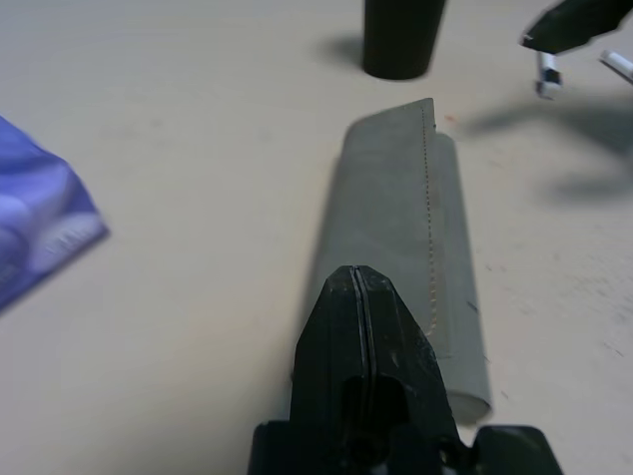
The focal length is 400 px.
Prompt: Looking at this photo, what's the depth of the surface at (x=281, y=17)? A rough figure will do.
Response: Maybe 45 cm.

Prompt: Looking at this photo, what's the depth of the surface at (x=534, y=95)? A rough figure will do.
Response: Maybe 31 cm.

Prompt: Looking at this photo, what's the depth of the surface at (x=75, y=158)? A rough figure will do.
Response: Maybe 25 cm.

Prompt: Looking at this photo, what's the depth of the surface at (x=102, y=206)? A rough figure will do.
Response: Maybe 21 cm.

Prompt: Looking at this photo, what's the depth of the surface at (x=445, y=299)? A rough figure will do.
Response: Maybe 13 cm.

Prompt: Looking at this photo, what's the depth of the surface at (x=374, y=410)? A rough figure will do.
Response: Maybe 8 cm.

